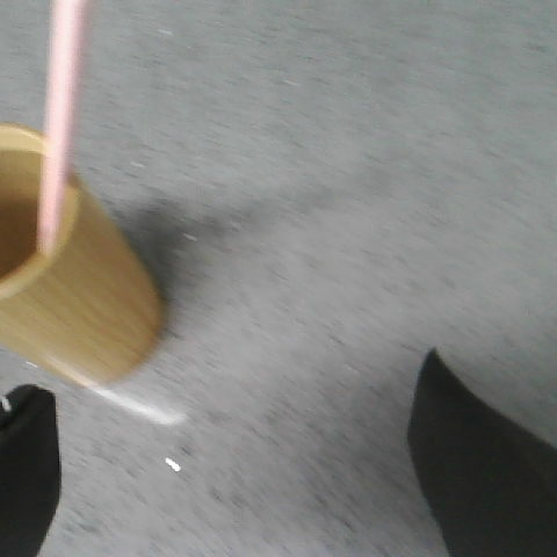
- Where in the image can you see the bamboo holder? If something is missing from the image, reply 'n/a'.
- 14,250
